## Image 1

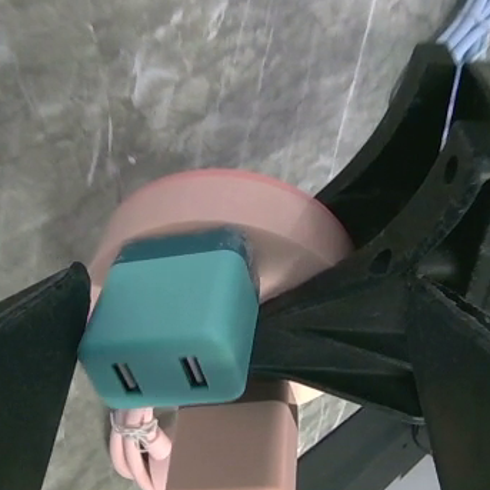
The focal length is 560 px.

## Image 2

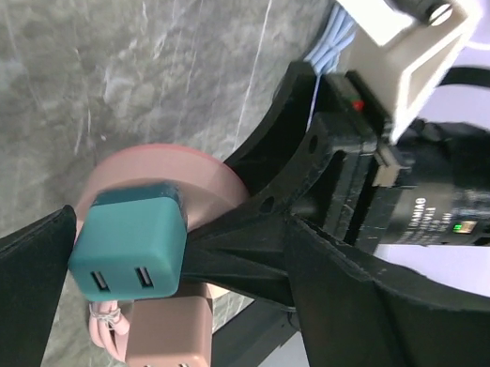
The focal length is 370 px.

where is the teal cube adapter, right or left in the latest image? left
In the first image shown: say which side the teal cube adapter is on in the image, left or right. left
